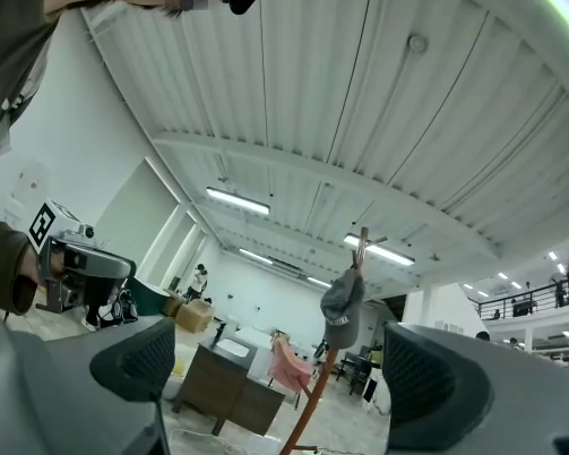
> What is the distance between the camera and the point at 422,171? Tell me briefly.
Its depth is about 1.48 m.
> Estimate the camera's range to the point at 312,265. Tell me briefly.
The camera is 4.94 m from the point at 312,265.
> Which would the camera see as farther away: the point at 382,194 or the point at 167,129? Tell me briefly.
The point at 167,129, I'd say.
> How far away does the point at 358,130 sit from the point where this was shot? Tell me briefly.
Its depth is about 1.44 m.
> Now determine: the point at 369,132 or the point at 333,182, which is farther from the camera? Tell me briefly.
That would be the point at 333,182.
